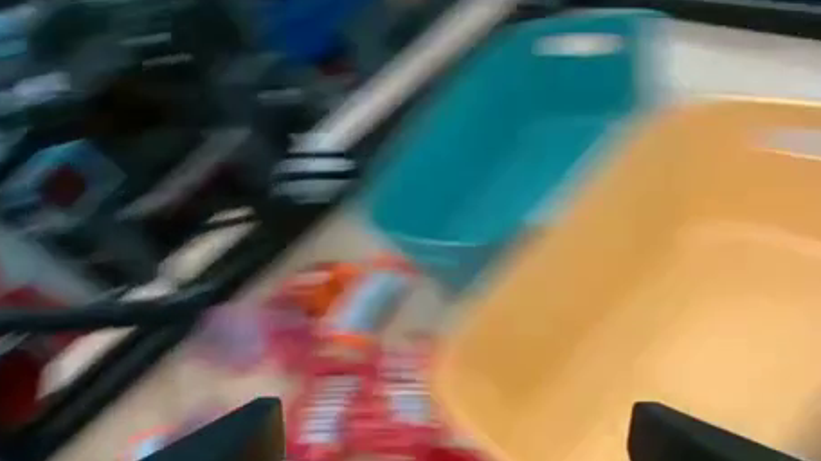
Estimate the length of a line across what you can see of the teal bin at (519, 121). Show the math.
True size: about 11.4 cm
Edge pixels: (462, 68), (571, 173)
Size in the image = sqrt((571 - 462)^2 + (173 - 68)^2) = 151 px
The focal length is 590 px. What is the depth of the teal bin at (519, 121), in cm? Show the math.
Depth = focal length * true size / size in the image = 590 * 11.4 / 151 = 44.5 cm
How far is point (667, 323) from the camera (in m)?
0.312
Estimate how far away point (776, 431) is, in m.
0.252
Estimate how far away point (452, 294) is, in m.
0.423
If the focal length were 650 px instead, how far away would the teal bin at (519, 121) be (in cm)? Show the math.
Depth = focal length * true size / size in the image = 650 * 11.4 / 151 = 49.1 cm
